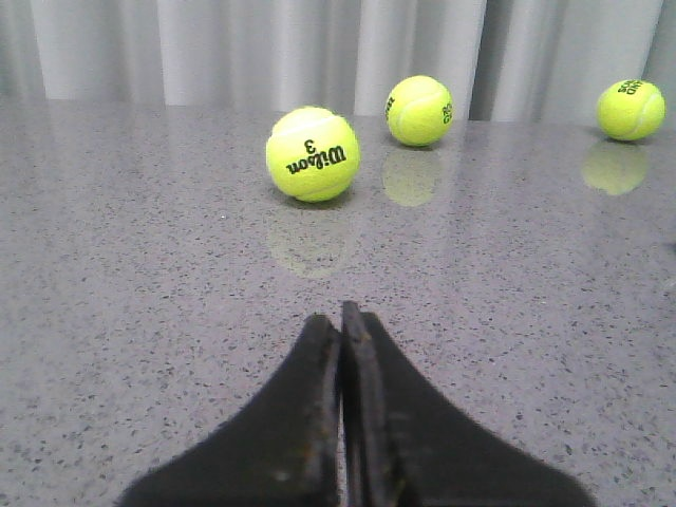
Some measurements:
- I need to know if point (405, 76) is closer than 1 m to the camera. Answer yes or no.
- yes
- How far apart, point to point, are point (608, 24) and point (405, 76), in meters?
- approx. 0.245 m
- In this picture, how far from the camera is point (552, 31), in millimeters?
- approx. 625 mm
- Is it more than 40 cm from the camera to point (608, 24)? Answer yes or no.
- yes
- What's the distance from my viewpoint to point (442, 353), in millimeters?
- approx. 239 mm
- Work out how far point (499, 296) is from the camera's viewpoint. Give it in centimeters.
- approx. 28.4 cm
